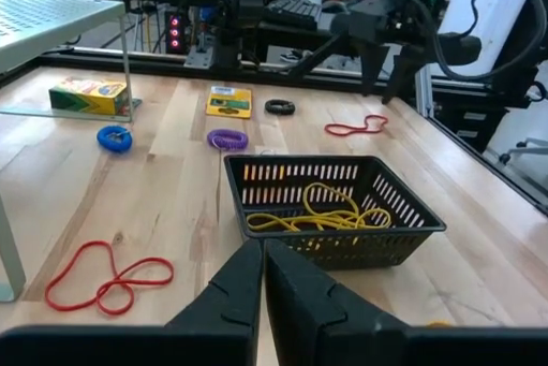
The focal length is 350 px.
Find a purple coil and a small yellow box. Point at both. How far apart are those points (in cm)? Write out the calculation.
Purple coil: pixel (226, 140), depth ~ 46.4 cm
Small yellow box: pixel (86, 96), depth ~ 50.3 cm
Difference in the image plane ~ 21.7 cm
Depth difference = 50.3 - 46.4 = 3.9 cm
Total distance = sqrt(difference in the image plane**2 + depth difference**2) = sqrt(21.7**2 + 3.9**2) = 22.0 cm
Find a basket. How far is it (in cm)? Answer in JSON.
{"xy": [269, 178], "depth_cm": 33.5}
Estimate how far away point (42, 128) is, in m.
0.459
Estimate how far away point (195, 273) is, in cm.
27.2
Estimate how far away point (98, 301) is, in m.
0.241
